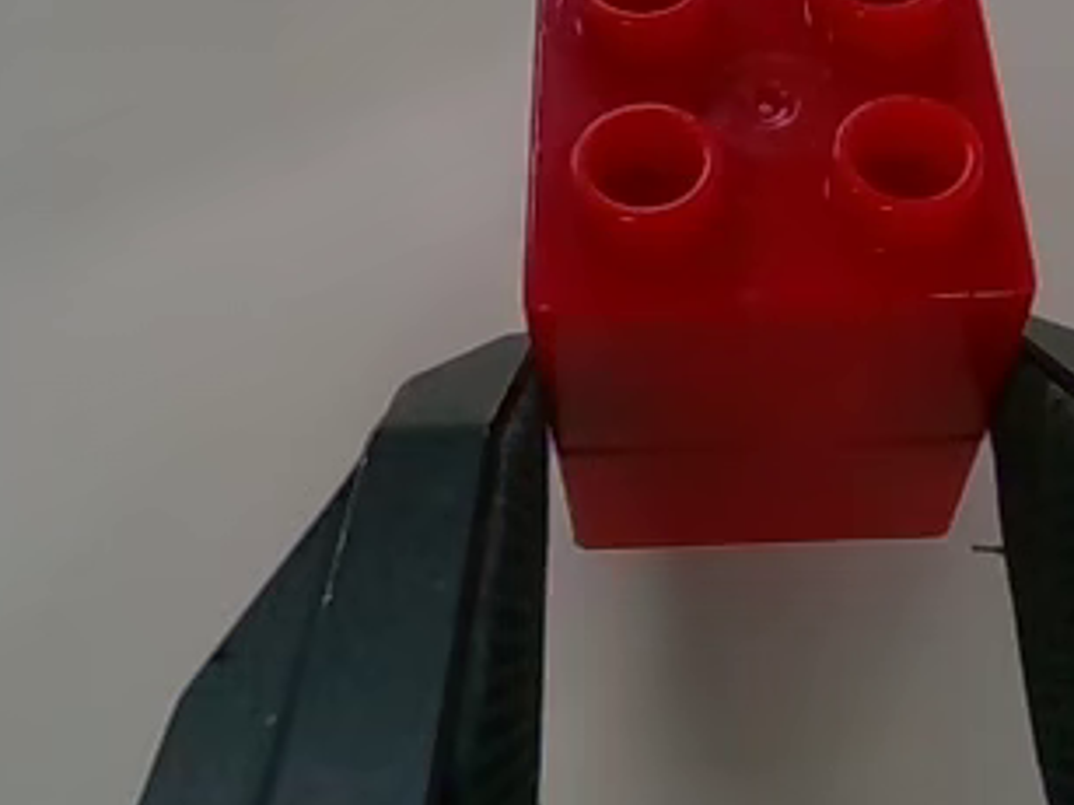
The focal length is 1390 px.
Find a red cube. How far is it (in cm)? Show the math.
Position in the image: (774, 257)
Edges: (527, 241), (1024, 226)
Size in pixels = √((1024 - 527)² + (241 - 226)²) = 497 px
Real size ≈ 3.1 cm
Depth = focal length · real size / size in pixels = 1390 · 3.1 / 497 = 8.7 cm
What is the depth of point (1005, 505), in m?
0.092
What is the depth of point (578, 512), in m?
0.101
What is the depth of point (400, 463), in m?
0.073
